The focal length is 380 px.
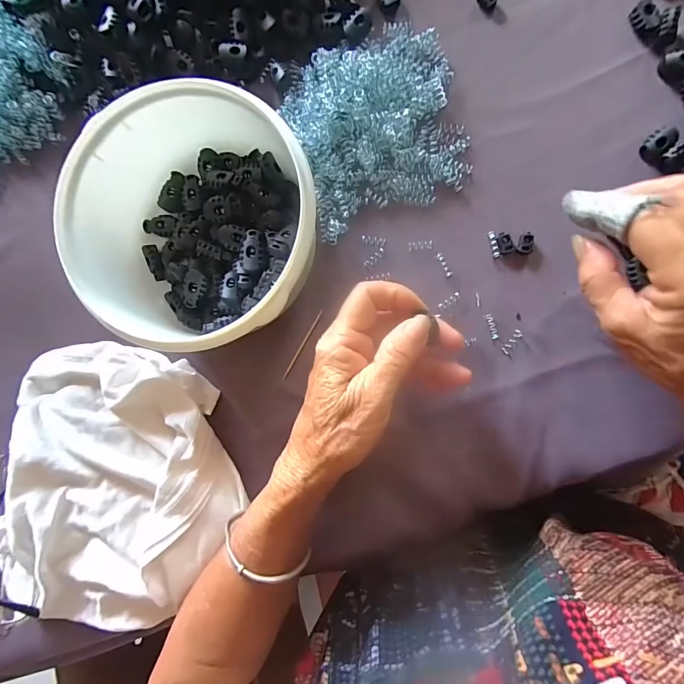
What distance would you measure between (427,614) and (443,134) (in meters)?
0.334

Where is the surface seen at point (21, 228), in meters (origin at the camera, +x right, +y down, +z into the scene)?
(-0.289, -0.102, 0.347)

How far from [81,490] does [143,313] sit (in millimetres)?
139

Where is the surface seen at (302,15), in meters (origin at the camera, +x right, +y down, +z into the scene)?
(-0.029, -0.241, 0.284)

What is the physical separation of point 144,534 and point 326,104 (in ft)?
1.101

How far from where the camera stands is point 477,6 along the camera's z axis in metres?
0.285

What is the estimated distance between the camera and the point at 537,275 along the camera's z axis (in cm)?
27.7

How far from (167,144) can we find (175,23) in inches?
3.32

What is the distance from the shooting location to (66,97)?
0.311m

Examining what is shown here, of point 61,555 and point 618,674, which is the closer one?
point 618,674

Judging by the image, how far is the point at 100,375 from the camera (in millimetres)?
288

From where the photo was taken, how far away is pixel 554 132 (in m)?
0.275

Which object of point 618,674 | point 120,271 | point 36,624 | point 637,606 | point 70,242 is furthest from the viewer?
point 36,624

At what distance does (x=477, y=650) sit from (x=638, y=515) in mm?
213

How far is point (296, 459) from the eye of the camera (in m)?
0.221

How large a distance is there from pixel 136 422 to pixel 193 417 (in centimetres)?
4.4

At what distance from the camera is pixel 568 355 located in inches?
10.73

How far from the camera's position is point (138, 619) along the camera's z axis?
28.6 centimetres

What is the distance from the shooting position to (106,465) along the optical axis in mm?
283

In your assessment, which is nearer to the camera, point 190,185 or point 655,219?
point 655,219

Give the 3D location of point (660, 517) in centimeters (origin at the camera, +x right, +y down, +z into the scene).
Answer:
(27.7, 15.2, 33.3)

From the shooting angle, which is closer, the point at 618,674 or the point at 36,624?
the point at 618,674

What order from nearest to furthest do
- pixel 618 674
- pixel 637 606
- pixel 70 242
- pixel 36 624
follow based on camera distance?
pixel 618 674
pixel 637 606
pixel 70 242
pixel 36 624
